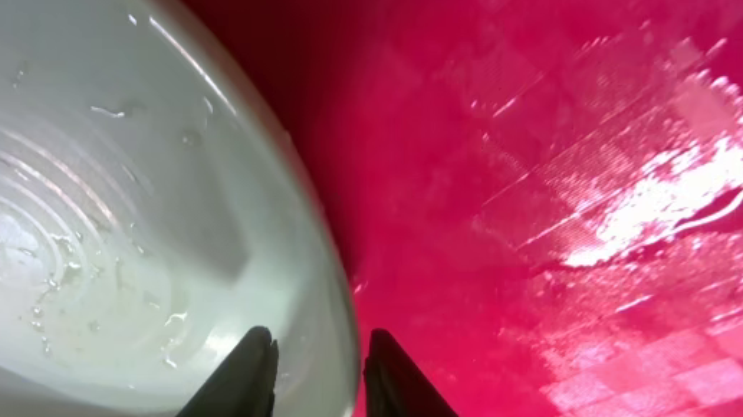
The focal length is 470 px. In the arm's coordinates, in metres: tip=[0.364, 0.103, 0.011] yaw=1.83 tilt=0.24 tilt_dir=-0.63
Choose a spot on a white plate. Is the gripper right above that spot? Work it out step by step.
White plate: at (79, 154)
Spot straight below the gripper: (323, 314)
Gap right in the picture ≈ -0.052 m
Gap up in the picture ≈ 0.033 m
Picture right, in the arm's axes = (cos(yaw), sin(yaw)) = (cos(1.83), sin(1.83)) = (-0.256, 0.967)
Picture up, in the arm's axes = (-sin(yaw), cos(yaw)) = (-0.967, -0.256)
Move = gap right × picture right + gap up × picture up = -0.052 × (-0.256, 0.967) + 0.033 × (-0.967, -0.256) = (-0.019, -0.059) m
New position = tip + move = (0.364, 0.103) + (-0.019, -0.059) = (0.345, 0.044) m
Length of the move = √((-0.019)² + (-0.059)²) = 0.062 m
Lined up (within 0.02 m)? 0.062 ≥ 0.02, so no
